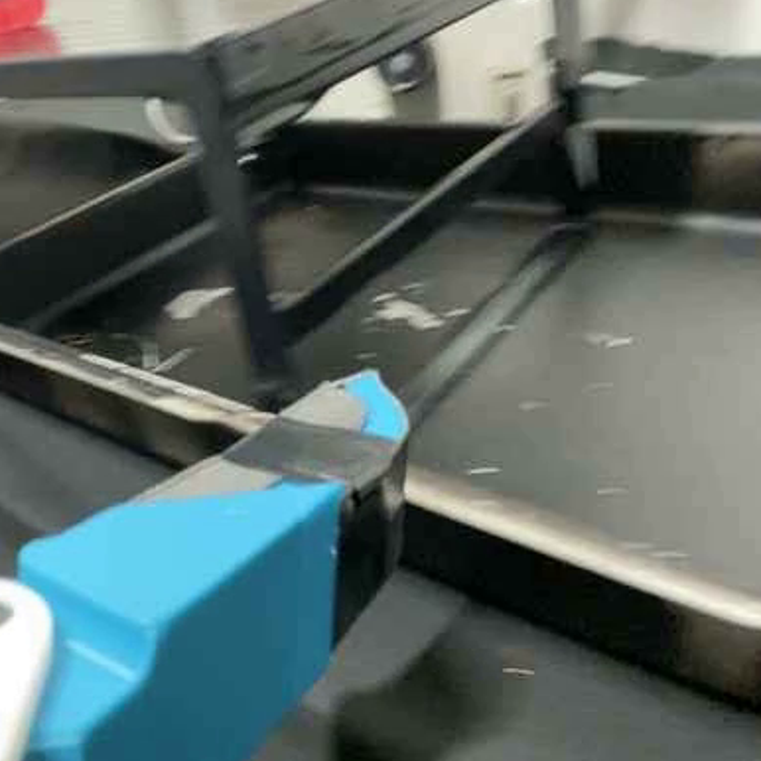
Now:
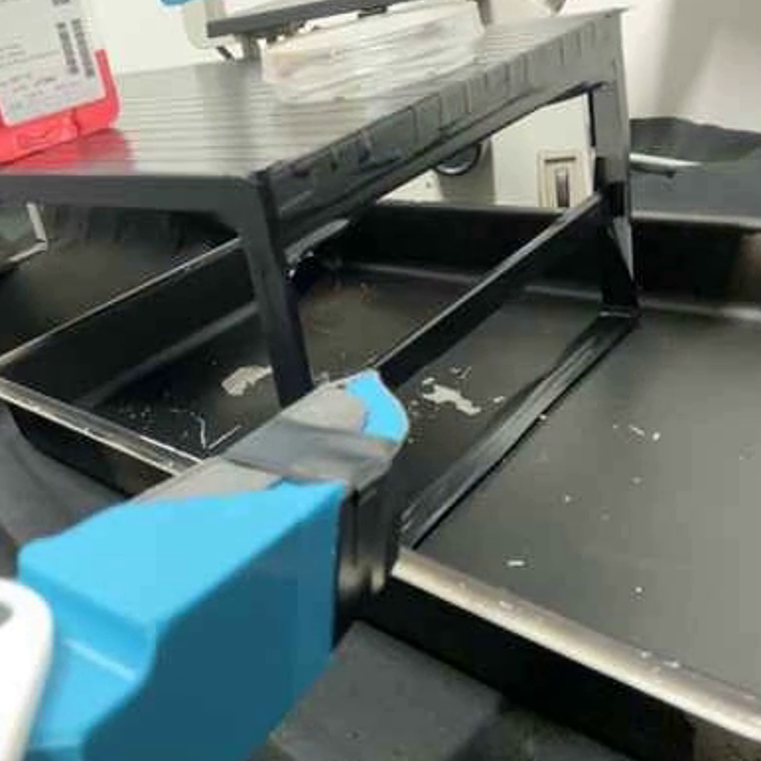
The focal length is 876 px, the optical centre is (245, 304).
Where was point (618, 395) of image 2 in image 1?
[575, 305]
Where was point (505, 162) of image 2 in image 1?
[455, 80]
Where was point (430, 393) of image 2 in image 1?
[384, 310]
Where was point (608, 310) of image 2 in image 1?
[562, 223]
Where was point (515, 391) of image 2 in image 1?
[472, 304]
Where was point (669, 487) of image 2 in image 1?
[632, 391]
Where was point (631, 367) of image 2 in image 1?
[588, 277]
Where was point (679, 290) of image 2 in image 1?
[633, 201]
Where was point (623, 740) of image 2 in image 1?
[601, 639]
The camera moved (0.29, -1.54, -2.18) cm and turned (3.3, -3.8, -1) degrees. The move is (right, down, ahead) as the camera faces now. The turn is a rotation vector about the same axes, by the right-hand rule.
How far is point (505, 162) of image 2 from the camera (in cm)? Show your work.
Match in image 1: (455, 80)
Lens distortion: small
Without the rotation = (455, 80) rotated by (-3.3, 3.8, 1) degrees = (518, 134)
Disparity in y = 134 - 162 = -28 px
Pixels from centre = 134 - 304 = -170 px
Depth = (focal length × move down - pixels from centre × move ahead) / disparity = (876 × (-1.54) - (-170) × (-2.18)) / (-28) = (-1349.04 - 370.6) / (-28) = -1719.64 / (-28) = 61.4 cm
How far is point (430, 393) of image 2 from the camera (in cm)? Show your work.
Match in image 1: (384, 310)
Lens distortion: small
Without the rotation = (384, 310) rotated by (-3.3, 3.8, 1) degrees = (444, 364)
Disparity in y = 364 - 393 = -29 px
Pixels from centre = 364 - 304 = 60 px
Depth = (focal length × move down - pixels from centre × move ahead) / disparity = (876 × (-1.54) - 60 × (-2.18)) / (-29) = (-1349.04 - (-130.8)) / (-29) = -1218.24 / (-29) = 42.0 cm
